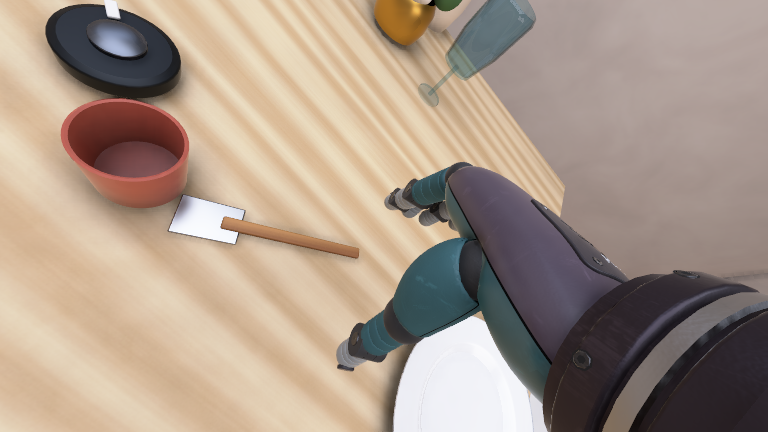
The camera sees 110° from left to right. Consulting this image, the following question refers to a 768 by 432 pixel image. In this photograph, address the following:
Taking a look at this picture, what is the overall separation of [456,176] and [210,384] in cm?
25.2

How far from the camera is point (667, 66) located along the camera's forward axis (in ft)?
4.47

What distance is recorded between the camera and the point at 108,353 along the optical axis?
0.20 meters

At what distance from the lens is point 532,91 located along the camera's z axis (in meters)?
1.72

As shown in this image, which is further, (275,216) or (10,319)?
(275,216)

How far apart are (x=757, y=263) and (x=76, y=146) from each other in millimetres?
2943

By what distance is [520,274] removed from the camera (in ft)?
0.25

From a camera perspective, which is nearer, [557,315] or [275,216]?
[557,315]

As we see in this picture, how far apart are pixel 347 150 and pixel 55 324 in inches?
12.26

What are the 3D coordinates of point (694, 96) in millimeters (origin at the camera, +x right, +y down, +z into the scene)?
(1576, -606, 1379)

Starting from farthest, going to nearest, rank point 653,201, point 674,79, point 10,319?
point 653,201 > point 674,79 > point 10,319

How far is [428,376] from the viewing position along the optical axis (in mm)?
323

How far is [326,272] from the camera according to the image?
307 mm

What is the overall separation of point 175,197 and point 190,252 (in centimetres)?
5.2

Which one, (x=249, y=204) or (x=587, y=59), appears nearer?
(x=249, y=204)

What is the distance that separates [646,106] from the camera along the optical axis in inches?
58.75

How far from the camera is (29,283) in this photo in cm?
18.7

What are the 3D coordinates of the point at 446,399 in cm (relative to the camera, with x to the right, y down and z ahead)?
(7.6, 22.4, 33.2)

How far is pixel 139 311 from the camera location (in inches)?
8.36

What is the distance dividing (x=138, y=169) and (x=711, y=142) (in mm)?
2333

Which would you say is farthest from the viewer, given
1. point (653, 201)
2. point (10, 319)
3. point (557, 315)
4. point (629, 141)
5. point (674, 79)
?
point (653, 201)

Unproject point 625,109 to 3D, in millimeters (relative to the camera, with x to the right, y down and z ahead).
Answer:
(1373, -605, 1544)

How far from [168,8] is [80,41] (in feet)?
0.39
